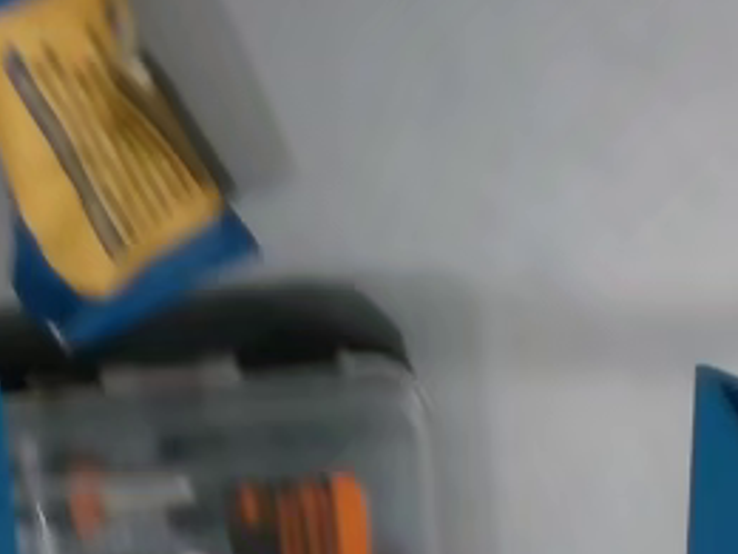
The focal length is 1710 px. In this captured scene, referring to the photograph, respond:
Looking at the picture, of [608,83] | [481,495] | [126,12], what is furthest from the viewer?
[481,495]

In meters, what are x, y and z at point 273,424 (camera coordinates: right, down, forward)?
(-0.017, 0.027, 0.311)

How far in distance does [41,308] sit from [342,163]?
61 mm

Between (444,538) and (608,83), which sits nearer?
(608,83)

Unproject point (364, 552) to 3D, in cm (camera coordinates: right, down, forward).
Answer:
(-0.1, 5.1, 31.4)

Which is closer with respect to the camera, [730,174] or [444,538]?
[730,174]

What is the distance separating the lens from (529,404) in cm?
33.1

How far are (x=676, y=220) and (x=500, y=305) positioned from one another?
36mm

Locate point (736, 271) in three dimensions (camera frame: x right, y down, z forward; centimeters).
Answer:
(6.9, -0.1, 32.3)

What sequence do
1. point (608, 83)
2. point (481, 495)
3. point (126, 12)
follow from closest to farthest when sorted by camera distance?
point (126, 12) < point (608, 83) < point (481, 495)

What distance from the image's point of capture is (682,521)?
0.34m

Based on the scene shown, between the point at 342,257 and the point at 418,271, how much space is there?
0.048ft

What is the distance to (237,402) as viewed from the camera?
0.31 meters

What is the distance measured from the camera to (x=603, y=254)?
12.64 inches

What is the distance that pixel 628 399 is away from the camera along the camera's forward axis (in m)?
0.33

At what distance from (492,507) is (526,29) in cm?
9.5

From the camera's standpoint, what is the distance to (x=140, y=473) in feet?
1.03

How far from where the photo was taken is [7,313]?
12.69 inches

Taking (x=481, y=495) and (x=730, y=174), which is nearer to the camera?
(x=730, y=174)

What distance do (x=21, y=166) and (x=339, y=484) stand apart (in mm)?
81

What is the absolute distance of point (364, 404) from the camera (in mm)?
311

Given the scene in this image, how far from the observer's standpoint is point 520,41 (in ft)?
1.01

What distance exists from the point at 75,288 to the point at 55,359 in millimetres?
38
